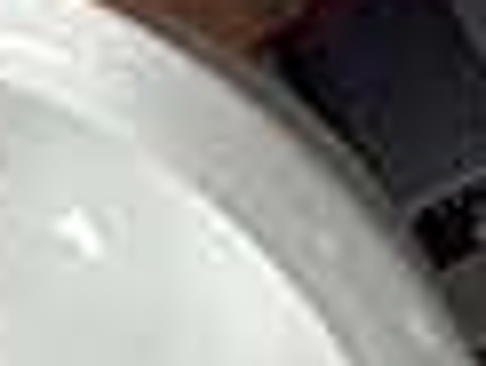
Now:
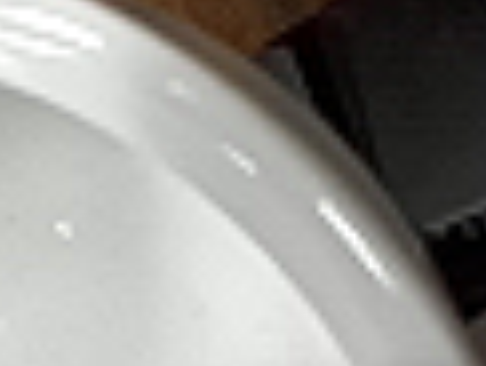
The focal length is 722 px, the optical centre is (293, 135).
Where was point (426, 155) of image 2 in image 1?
[399, 143]
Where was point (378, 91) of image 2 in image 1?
[354, 86]
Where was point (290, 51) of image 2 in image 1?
[274, 57]
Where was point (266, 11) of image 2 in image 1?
[254, 18]
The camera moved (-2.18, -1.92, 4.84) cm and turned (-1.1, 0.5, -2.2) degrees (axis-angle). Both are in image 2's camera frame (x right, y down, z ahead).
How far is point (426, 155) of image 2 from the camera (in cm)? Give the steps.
Match in image 1: (399, 143)
Lens distortion: small
Without the rotation = (399, 143) rotated by (1.1, -0.5, 2.2) degrees = (392, 133)
Shift in x = 392 − 426 = -34 px
Pixels from centre = 392 − 293 = 99 px
Depth = (focal length × move right − pixels from centre × move ahead) / shift = (722 × (-2.18) − 99 × 4.84) / (-34) = (-1573.96 − 479.16) / (-34) = -2053.12 / (-34) = 60.4 cm
